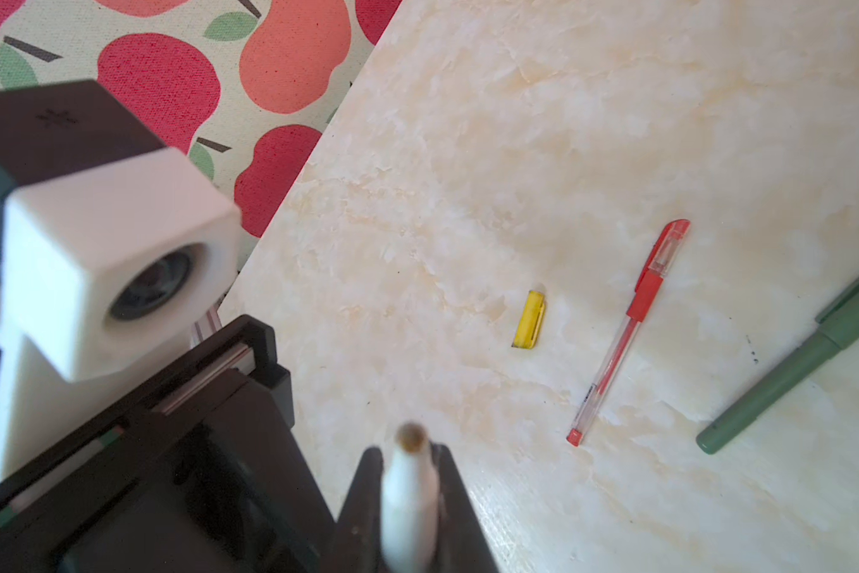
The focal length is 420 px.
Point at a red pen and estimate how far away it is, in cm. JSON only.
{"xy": [673, 232], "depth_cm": 27.5}
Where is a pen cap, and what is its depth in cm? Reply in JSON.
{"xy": [855, 301], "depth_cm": 21.0}
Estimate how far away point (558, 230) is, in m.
0.330
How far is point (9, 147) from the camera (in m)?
0.073
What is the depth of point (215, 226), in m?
0.080
